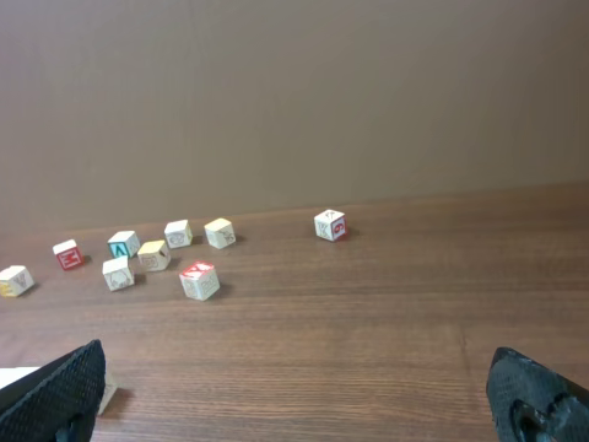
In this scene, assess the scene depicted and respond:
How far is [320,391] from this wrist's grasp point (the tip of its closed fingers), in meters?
0.24

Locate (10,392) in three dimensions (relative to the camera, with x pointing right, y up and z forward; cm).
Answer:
(-4.9, -3.0, 6.8)

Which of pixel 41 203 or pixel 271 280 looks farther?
pixel 41 203

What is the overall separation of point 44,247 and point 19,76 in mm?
275

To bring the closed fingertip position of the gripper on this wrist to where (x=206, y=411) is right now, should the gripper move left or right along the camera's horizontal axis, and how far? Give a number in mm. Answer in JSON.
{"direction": "left", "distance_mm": 70}

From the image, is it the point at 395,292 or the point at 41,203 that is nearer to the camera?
the point at 395,292

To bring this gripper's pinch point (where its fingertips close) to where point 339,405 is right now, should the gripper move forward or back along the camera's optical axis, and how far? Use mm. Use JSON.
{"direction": "forward", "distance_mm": 206}

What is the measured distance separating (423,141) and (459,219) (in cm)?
12.7

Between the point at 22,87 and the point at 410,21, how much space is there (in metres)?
0.59

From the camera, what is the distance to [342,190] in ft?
2.05

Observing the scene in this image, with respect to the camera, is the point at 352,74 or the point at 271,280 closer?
the point at 271,280

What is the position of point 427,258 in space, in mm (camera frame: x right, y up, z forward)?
(153, -43, 456)

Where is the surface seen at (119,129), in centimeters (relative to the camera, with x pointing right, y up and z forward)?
(-27.7, 14.5, 63.1)

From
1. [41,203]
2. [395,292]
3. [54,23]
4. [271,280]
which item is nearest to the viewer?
[395,292]

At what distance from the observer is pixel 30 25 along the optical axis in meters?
0.57

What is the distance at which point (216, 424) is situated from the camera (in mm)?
303

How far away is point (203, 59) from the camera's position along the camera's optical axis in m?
0.57

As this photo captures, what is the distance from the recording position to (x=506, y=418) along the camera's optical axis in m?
0.09

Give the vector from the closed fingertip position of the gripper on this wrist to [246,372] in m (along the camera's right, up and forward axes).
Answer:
(-0.042, -0.097, 0.251)

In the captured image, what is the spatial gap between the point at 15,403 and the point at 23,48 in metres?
0.70

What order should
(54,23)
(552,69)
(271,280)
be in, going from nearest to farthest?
(271,280), (552,69), (54,23)

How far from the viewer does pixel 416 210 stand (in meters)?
0.57

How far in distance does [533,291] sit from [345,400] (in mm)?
215

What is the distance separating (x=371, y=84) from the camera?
55.0cm

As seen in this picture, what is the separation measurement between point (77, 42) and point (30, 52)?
8.3 cm

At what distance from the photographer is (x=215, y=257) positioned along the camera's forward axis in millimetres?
542

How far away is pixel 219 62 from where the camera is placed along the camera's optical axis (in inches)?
22.19
